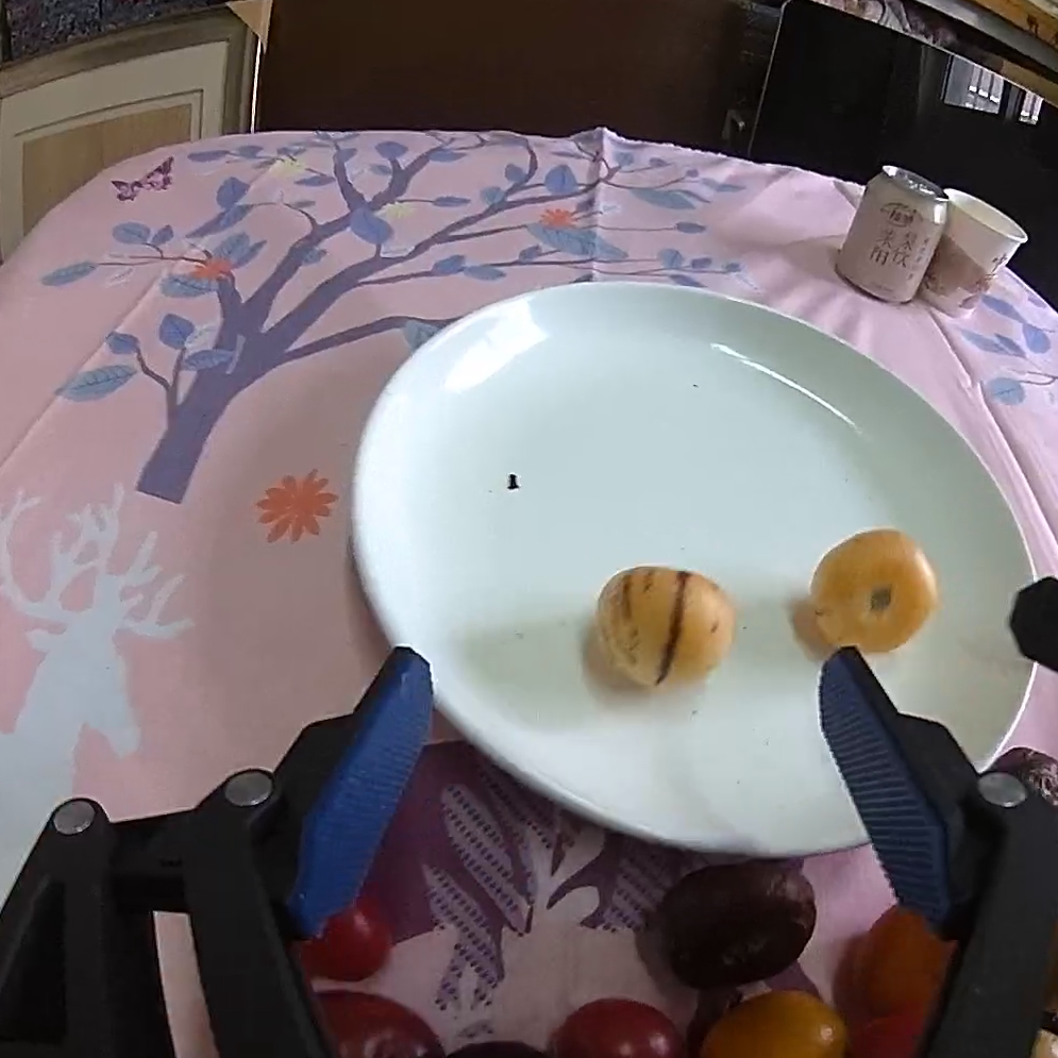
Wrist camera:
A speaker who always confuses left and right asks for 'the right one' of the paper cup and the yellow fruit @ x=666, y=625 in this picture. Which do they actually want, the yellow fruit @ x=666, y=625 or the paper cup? The yellow fruit.
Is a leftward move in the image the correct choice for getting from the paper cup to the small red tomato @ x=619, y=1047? Yes.
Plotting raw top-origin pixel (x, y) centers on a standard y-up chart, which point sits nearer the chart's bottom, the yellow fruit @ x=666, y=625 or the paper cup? The paper cup.
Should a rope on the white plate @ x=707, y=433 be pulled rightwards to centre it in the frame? No.
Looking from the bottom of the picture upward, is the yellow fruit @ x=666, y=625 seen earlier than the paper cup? Yes.
